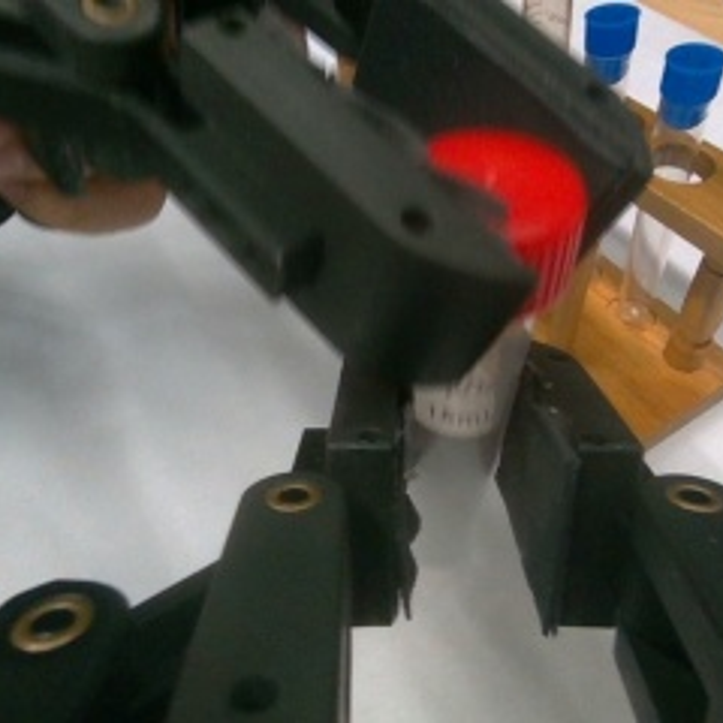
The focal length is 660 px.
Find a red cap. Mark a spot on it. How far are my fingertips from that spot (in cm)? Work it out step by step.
Where the fingertips would meet: at (442, 411), depth: about 11.2 cm
Red cap: at (504, 161), depth: about 7.3 cm
Forward = object depth - fingertip depth = 7.3 - 11.2 = -3.9 cm
Right of the fingertips: about 0.4 cm
Down from the fingertips: about -3.1 cm
Straight-line distance = sqrt(forward^2 + right^2 + down^2) = sqrt((-3.9)^2 + 0.4^2 + (-3.1)^2) = 5.0 cm
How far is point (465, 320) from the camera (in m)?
0.062
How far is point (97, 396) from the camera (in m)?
0.266
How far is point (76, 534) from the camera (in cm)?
22.7
